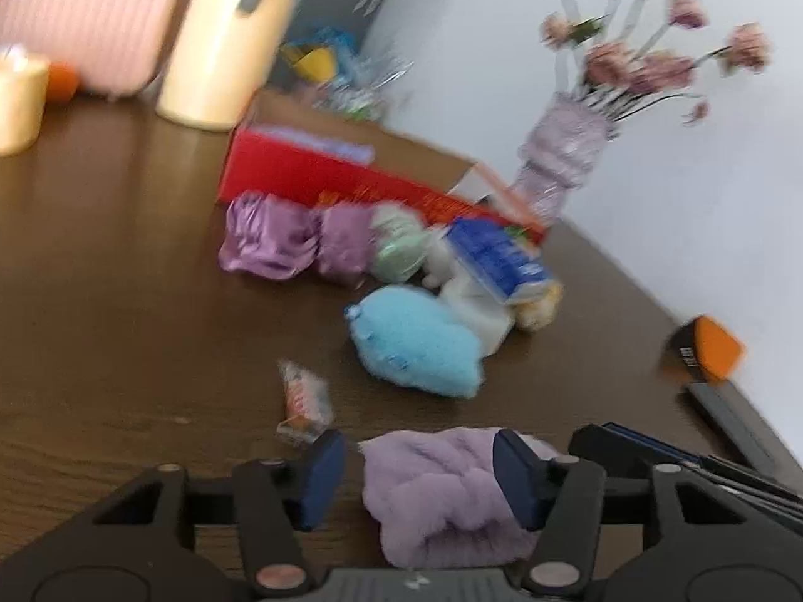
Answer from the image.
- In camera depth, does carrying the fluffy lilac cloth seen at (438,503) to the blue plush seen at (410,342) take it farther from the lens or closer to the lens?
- Farther
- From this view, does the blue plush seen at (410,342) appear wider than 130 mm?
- No
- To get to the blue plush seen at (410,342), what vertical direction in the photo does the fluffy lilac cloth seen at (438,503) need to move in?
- Up
